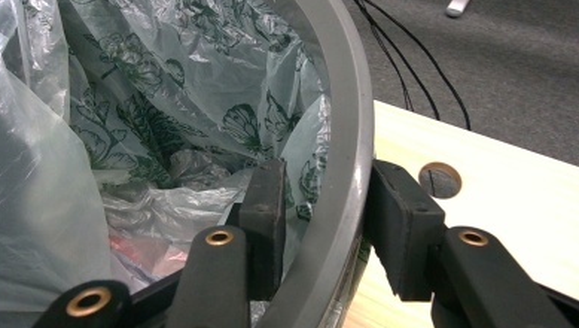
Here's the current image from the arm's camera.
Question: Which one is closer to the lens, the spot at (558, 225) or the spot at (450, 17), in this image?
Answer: The spot at (558, 225).

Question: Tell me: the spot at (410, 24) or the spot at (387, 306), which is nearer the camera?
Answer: The spot at (387, 306).

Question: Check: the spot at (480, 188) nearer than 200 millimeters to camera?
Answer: No.

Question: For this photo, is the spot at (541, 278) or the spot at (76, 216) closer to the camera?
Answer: The spot at (76, 216).

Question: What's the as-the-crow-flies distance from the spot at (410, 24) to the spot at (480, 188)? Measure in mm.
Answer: About 1307 millimeters.

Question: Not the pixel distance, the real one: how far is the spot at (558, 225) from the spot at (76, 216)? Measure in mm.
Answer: About 448 millimeters.

